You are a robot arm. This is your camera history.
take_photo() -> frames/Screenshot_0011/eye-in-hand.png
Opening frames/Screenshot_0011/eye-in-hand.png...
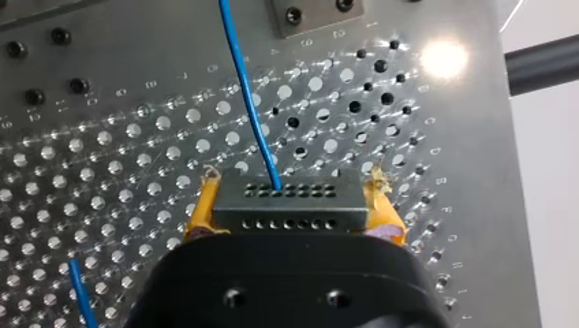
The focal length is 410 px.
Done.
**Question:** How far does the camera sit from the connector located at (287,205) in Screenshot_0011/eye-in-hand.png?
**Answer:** 4.4 inches.

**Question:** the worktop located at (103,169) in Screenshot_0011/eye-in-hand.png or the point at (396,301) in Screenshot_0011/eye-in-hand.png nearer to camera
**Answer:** The point at (396,301) in Screenshot_0011/eye-in-hand.png.

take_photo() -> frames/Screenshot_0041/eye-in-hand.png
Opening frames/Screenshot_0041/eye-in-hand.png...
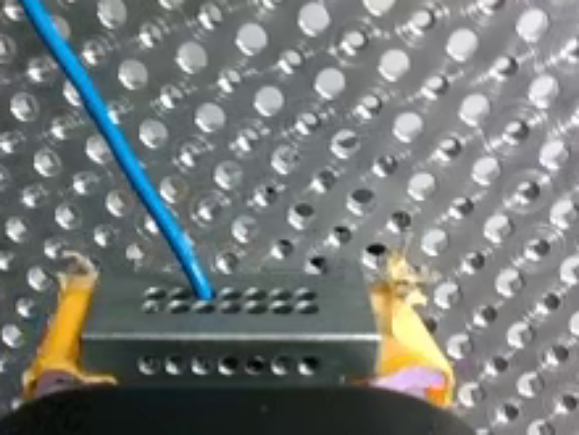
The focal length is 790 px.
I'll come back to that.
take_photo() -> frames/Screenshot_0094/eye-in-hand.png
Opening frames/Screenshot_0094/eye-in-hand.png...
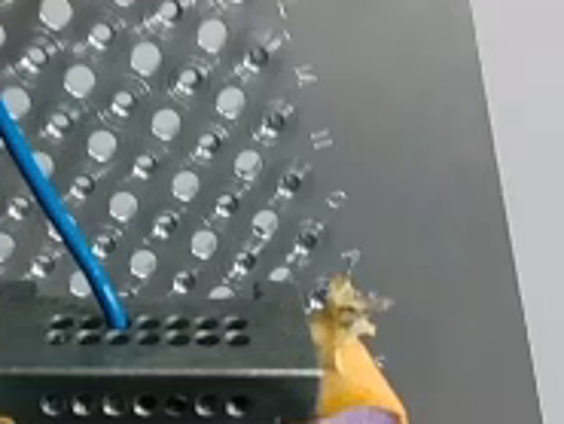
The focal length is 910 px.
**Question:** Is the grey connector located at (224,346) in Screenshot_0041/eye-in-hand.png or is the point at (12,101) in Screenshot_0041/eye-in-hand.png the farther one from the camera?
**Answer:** The point at (12,101) in Screenshot_0041/eye-in-hand.png.

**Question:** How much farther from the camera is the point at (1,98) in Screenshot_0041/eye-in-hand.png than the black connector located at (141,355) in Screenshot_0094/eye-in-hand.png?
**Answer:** 5.8 inches.

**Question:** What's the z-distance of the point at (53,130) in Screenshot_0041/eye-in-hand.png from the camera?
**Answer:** 10.4 inches.

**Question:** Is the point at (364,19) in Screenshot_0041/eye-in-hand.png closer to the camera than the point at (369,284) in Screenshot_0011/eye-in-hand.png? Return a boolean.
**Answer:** False

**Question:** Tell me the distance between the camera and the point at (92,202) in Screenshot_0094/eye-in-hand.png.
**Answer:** 10.8 inches.

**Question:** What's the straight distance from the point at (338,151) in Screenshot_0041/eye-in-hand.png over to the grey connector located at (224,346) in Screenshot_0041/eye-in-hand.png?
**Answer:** 6.1 inches.

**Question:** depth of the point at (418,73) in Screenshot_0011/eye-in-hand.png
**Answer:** 9.8 inches.

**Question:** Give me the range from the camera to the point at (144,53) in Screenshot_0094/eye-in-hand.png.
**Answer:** 10.4 inches.

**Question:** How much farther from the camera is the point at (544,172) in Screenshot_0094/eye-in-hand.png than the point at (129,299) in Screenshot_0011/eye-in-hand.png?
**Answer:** 29.9 inches.

